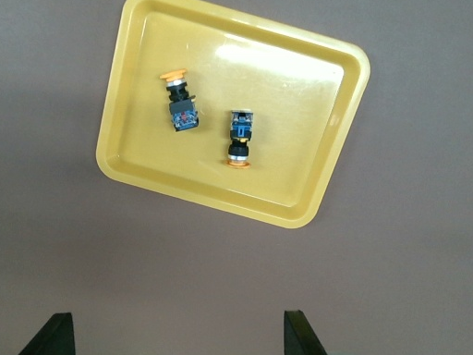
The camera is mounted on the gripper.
The lateral offset of the yellow tray located at column 293, row 92 from the gripper fingertips is 14.1cm right.
For the fingers to point right at the yellow tray located at column 293, row 92, the wrist-cam view says move up.
